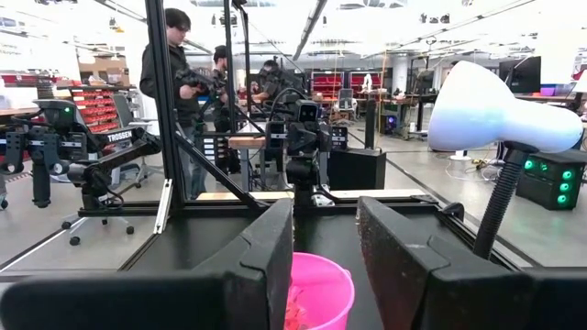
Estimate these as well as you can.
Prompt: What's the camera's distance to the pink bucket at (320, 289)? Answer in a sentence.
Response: By my estimate, the pink bucket at (320, 289) is 38.9 cm from the camera.

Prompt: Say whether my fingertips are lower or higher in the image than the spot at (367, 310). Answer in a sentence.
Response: In the image, the fingertips appear higher than the spot at (367, 310).

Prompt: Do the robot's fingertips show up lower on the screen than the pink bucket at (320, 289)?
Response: No.

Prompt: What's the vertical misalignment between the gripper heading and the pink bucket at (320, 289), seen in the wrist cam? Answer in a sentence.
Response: In the wrist view, the vertical jog that puts the tool tip in line with the pink bucket at (320, 289) is 23.6 cm down.

